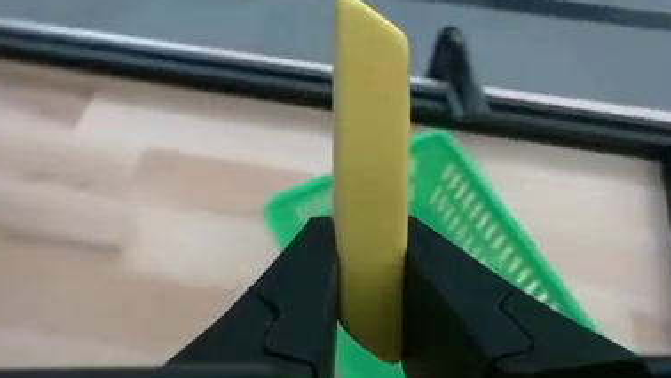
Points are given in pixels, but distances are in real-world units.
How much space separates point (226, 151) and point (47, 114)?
5.33 inches

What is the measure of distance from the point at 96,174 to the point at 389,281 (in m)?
0.330

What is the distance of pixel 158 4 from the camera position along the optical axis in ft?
5.329

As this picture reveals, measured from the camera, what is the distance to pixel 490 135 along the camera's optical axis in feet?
1.300

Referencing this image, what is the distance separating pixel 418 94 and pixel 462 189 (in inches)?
3.66

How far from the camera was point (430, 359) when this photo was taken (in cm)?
8.2

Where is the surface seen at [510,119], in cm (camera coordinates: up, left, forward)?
(4.6, -11.6, 38.6)

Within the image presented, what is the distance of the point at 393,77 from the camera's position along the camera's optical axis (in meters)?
0.092

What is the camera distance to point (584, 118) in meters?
0.398

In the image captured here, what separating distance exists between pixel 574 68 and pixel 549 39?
0.113 metres

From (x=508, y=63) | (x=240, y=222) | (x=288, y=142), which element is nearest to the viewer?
(x=240, y=222)

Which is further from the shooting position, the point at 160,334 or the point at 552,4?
the point at 552,4

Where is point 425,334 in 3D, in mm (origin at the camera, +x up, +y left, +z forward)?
(-20, -12, 83)

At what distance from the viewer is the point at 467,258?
0.086 metres

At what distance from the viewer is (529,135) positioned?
15.51 inches

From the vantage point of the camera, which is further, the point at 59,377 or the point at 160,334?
the point at 160,334

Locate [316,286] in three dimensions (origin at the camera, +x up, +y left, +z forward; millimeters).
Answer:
(-13, 3, 77)

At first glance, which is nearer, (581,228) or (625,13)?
(581,228)

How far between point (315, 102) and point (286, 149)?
4.3cm

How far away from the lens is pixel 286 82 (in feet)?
1.325

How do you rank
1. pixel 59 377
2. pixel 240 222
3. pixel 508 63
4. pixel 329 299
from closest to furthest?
pixel 59 377, pixel 329 299, pixel 240 222, pixel 508 63

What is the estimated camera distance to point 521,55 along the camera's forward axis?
5.033ft

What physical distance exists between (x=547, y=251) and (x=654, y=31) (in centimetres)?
150.9
